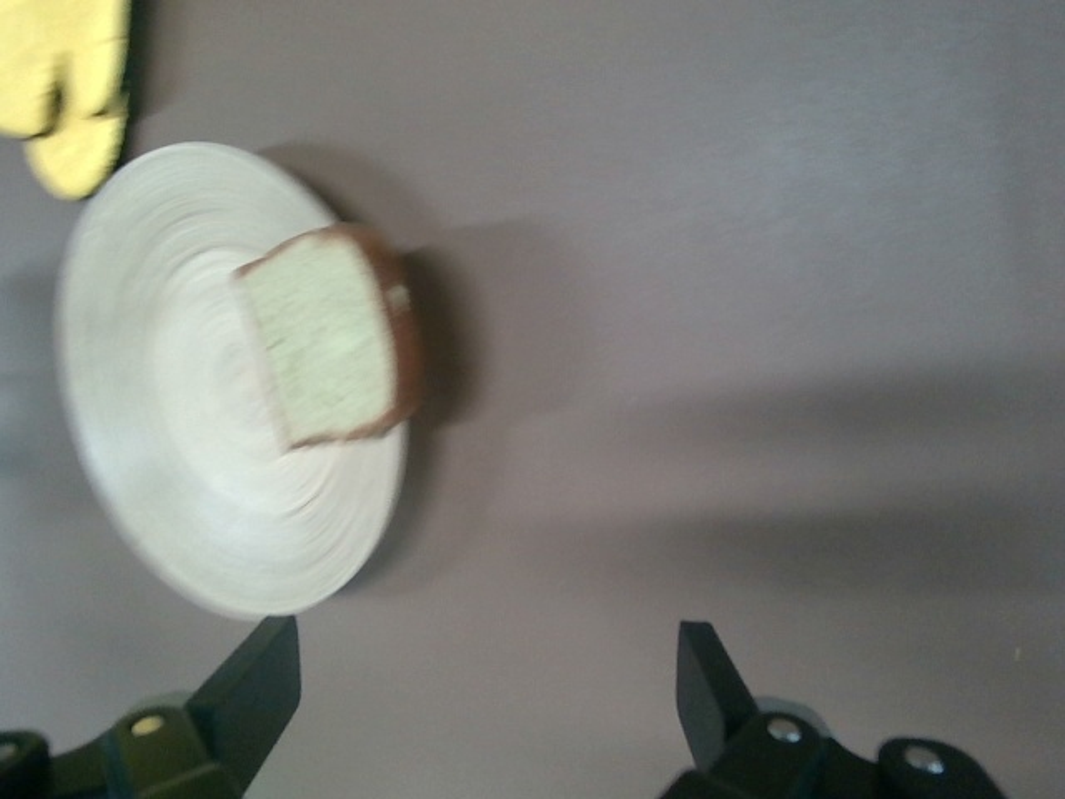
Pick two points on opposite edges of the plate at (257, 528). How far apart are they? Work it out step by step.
Actual span ≈ 31.0 cm
Edge pixels: (145, 156), (299, 610)
Span in pixels = √((299 − 145)² + (610 − 156)²) = 479 px
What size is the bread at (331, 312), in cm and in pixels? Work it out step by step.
Actual span ≈ 11.1 cm
Edge pixels: (308, 234), (368, 435)
Span in pixels = √((368 − 308)² + (435 − 234)²) = 210 px
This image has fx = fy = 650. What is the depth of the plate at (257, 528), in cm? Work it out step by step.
Distance = focal length × actual span / span in pixels = 650 × 31.0 / 479 = 42.1 cm
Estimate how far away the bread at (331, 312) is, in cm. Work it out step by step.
Distance = focal length × actual span / span in pixels = 650 × 11.1 / 210 = 34.4 cm
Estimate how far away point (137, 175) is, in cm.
40.9
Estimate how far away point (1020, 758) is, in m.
0.281
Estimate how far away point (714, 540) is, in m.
0.323
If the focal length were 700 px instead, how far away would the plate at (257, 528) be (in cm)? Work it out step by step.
Distance = focal length × actual span / span in pixels = 700 × 31.0 / 479 = 45.3 cm
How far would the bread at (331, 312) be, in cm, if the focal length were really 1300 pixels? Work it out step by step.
Distance = focal length × actual span / span in pixels = 1300 × 11.1 / 210 = 68.7 cm
